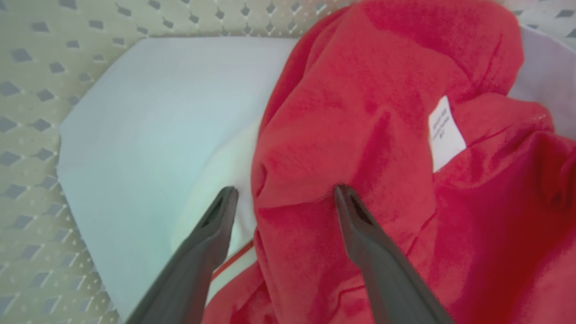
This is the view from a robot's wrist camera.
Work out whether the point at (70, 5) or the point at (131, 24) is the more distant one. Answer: The point at (131, 24) is farther.
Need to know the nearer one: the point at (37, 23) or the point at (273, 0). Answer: The point at (37, 23) is closer.
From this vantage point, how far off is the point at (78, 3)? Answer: Depth: 0.094 m.
